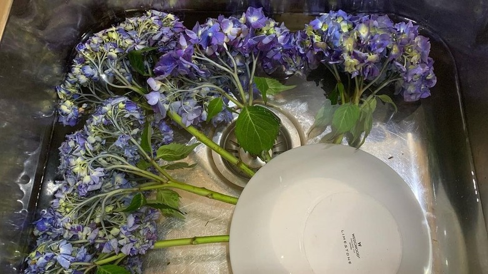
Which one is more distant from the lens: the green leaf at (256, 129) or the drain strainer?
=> drain strainer
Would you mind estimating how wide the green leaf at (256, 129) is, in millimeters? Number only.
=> 52
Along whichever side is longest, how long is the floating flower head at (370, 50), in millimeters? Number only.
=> 154
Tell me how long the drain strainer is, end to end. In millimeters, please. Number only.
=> 116
